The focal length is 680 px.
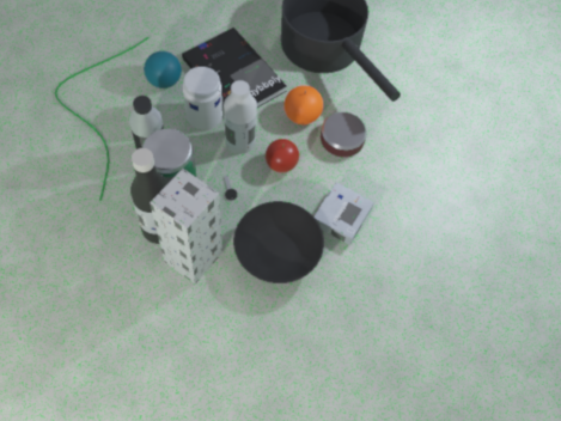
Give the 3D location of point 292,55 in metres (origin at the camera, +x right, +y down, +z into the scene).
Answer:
(0.024, -0.308, 1.341)

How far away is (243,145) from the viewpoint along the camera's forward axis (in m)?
1.229

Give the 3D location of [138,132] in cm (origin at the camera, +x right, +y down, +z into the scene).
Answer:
(-23.9, -13.2, 114.2)

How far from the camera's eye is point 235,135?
120.2 centimetres

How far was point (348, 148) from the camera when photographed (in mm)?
1233

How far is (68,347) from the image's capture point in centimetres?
107.3

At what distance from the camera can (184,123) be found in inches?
50.33

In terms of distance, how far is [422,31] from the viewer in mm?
1418

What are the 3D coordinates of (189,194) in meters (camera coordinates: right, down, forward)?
(-0.129, -0.023, 0.969)

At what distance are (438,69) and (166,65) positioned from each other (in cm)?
54.6

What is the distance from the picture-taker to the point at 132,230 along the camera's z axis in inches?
46.11

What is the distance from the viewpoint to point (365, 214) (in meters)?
1.177

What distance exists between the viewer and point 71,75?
1311 mm
